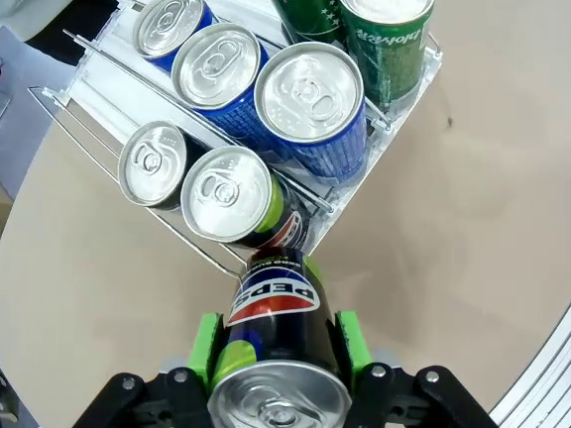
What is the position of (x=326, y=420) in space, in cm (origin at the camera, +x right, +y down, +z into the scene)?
(1.4, 6.8, 10.4)

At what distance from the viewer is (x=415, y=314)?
274mm

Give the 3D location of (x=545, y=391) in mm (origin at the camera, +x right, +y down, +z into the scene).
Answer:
(348, 235, 341)

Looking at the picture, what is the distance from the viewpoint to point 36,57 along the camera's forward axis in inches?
66.55

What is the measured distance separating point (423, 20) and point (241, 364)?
17.7 centimetres

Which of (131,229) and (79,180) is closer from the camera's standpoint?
(131,229)

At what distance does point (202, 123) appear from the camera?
0.321 metres

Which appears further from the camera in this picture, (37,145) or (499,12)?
(37,145)

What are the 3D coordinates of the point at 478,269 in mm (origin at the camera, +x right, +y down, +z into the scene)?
(159, 46, 263)

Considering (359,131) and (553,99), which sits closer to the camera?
(359,131)

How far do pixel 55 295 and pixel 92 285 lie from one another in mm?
75

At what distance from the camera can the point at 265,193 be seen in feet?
0.559

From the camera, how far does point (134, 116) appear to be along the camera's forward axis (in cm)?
34.8

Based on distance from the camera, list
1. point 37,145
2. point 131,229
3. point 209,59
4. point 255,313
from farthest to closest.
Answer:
point 37,145
point 131,229
point 209,59
point 255,313

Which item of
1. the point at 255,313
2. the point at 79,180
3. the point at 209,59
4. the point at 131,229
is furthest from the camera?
the point at 79,180

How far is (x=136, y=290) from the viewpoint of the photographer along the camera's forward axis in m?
0.340

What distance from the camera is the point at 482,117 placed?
26.9 centimetres

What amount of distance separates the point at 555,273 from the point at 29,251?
595 mm

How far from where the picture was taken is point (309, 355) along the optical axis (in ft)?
0.345

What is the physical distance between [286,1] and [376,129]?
5.30 inches

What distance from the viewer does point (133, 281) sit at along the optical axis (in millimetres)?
341

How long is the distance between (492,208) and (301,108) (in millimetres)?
199

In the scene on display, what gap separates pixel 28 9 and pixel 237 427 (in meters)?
0.595
